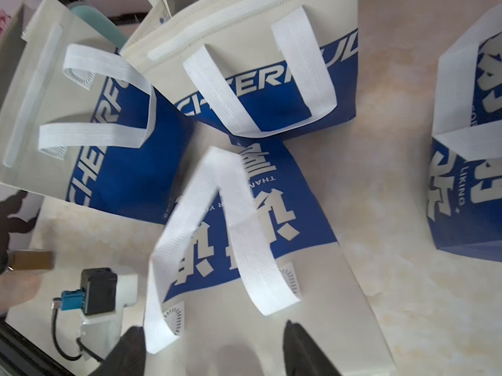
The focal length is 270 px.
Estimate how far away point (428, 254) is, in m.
0.327
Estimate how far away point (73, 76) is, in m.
0.303
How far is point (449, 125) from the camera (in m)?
0.235
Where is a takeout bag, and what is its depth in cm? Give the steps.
Position in the image: (250, 59)
Endpoints: (121, 50), (357, 50)
Size in pixels = 357 - 121 = 236 px
Physical size ≈ 21.7 cm
Distance from the camera = focal length * physical size / size in pixels = 270 * 21.7 / 236 = 24.8 cm
